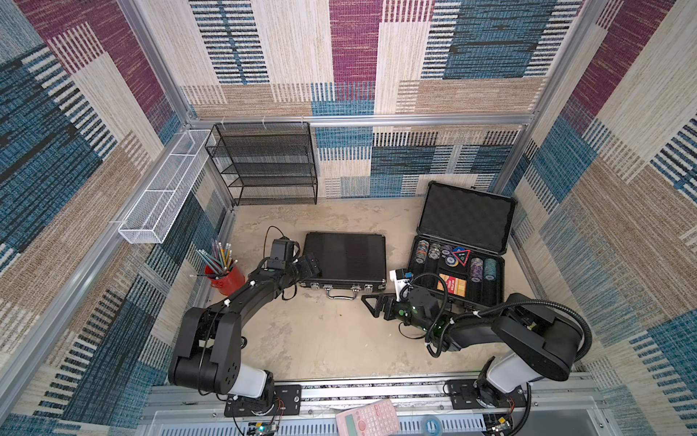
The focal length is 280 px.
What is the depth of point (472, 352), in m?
0.827
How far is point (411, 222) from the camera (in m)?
1.143
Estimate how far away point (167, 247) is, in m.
0.845
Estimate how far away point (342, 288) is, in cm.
94.4
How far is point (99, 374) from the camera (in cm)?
61.8
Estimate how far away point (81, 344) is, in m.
0.576
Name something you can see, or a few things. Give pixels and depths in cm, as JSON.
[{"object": "grey poker set case", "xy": [460, 242], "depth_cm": 101.2}, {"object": "triangular dealer button", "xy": [462, 256], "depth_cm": 100.0}, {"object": "bundle of coloured pencils", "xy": [219, 261], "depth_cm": 89.9}, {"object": "black mesh shelf rack", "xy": [260, 163], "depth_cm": 111.6}, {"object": "white wire mesh basket", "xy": [151, 218], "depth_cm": 71.7}]
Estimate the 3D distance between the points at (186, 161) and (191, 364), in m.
0.670
